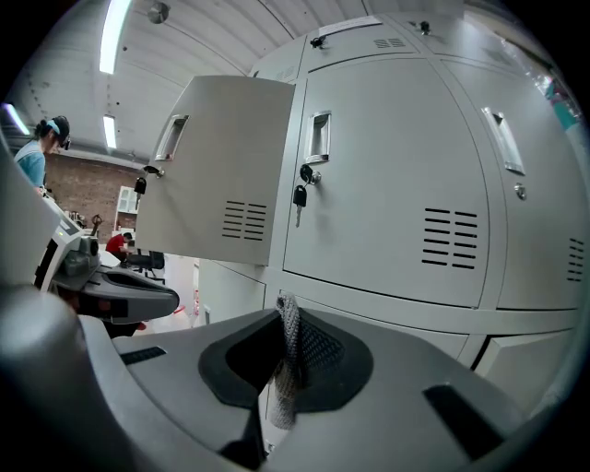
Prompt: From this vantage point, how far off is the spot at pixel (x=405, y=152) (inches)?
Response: 5.1 inches.

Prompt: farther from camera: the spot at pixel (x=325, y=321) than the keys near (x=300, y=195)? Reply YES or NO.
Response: NO

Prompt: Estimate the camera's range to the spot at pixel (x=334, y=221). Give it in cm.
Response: It's roughly 17.4 centimeters from the lens.

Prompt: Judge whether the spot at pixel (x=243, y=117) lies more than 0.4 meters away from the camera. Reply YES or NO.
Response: NO

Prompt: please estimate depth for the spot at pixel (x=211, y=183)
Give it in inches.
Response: Close to 7.9 inches.

